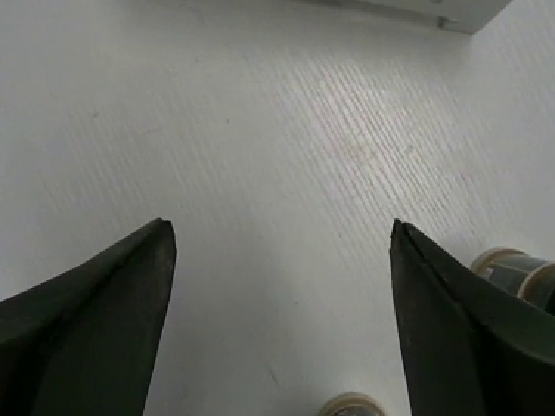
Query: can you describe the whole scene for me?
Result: two dark gripper fingers reach in from the bottom left and bottom right over a pale grey surface with faint streaks and small marks. a dark cylindrical object with tan rims sits at the right edge, and the top of another round thing pokes in at the bottom. part of a light grey, boxy object shows at the top.
Query: Can you tell how far the spot at pixel (483, 40) is from the camera?
Result: 311 millimeters
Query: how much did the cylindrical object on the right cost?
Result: i can't tell its price from a photo.
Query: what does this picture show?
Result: it's a view from a gripper with two dark fingers over a mostly empty pale grey surface, with a few objects partly visible around the edges.
Query: Depth of the table near (278, 146) from the viewer?
Result: 315 millimeters
